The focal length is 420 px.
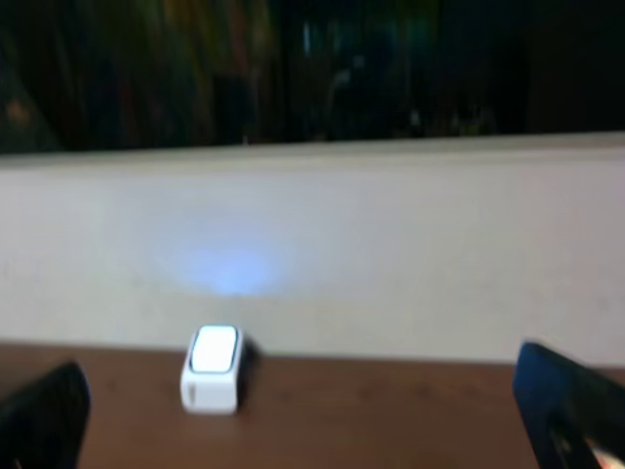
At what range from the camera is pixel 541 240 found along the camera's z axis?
663mm

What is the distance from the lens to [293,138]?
71.4 centimetres

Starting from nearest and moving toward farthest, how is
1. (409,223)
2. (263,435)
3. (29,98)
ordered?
(263,435), (409,223), (29,98)

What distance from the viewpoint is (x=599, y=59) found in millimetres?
642

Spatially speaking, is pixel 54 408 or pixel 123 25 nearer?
pixel 54 408

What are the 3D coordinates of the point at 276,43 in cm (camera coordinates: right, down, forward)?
(-5.8, -30.5, 67.0)

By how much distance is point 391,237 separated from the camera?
673 millimetres

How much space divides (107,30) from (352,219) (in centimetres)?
51.5

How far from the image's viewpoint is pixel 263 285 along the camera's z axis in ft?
2.394

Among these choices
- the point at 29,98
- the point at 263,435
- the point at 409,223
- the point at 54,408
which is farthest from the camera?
the point at 29,98

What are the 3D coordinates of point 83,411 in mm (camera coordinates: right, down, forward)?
(-51, 39, 91)

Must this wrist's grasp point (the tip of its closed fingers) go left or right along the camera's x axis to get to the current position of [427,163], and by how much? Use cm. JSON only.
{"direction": "right", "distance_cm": 17.5}

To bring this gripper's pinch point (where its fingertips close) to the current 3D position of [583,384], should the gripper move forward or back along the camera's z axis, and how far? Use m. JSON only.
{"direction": "back", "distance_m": 0.019}

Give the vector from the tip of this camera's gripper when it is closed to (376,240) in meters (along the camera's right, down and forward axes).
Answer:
(0.107, -0.025, 0.582)

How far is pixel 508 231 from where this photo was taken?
661 millimetres

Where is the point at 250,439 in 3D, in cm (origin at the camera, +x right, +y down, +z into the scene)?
(-8.9, 29.5, 60.2)

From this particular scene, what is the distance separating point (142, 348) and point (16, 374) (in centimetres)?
22.5

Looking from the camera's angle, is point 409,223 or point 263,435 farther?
point 409,223

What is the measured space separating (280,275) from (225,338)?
13.7 centimetres

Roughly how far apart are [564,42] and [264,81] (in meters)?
0.455

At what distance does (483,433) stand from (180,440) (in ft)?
1.424

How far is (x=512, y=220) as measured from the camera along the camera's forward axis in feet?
2.147

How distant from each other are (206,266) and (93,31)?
17.32 inches

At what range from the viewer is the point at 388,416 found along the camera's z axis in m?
0.636

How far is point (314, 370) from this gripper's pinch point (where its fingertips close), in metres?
0.669

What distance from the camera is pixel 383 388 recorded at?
0.690 metres

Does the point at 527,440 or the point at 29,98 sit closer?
the point at 527,440
